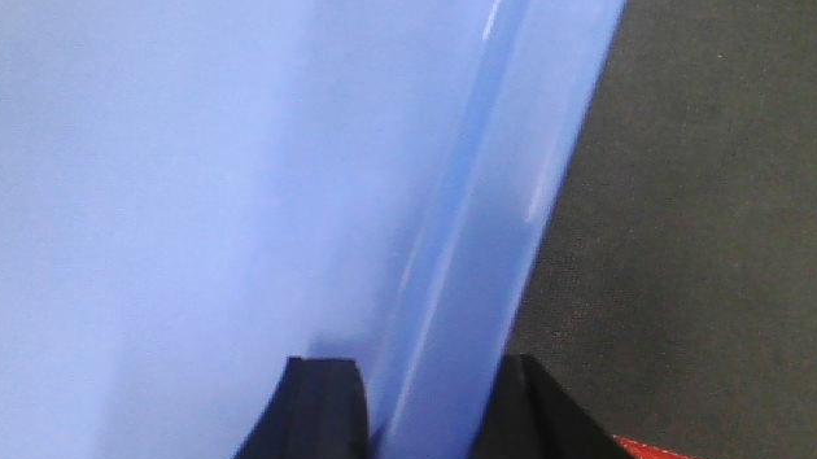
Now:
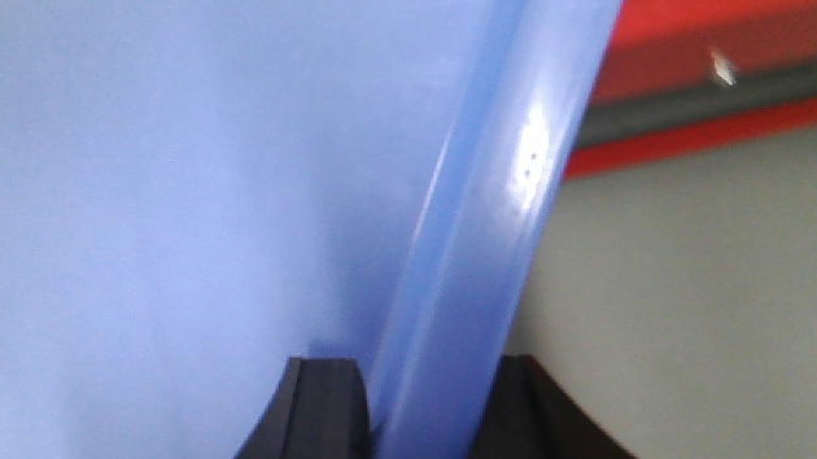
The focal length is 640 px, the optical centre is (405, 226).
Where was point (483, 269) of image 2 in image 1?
[485, 276]
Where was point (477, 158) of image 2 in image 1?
[479, 164]
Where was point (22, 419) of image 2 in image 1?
[19, 427]
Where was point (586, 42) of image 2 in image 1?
[590, 45]
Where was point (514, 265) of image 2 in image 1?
[516, 272]
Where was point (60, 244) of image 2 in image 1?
[57, 250]
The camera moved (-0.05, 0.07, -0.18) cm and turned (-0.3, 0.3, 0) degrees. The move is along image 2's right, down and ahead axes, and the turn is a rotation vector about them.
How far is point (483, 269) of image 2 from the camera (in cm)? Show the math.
Match in image 1: (485, 276)
Lens distortion: small
With the camera's turn undone = (485, 276) rotated by (0.3, -0.3, 0) degrees = (482, 273)
Parallax in y = 273 - 269 = 4 px, too small to triangulate
Depth ≈ 10.6 cm
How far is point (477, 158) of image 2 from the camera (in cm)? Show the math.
Match in image 1: (479, 164)
Lens distortion: small
With the camera's turn undone = (479, 164) rotated by (0.3, -0.3, 0) degrees = (476, 161)
Parallax in y = 161 - 158 = 3 px, too small to triangulate
Depth ≈ 11.2 cm
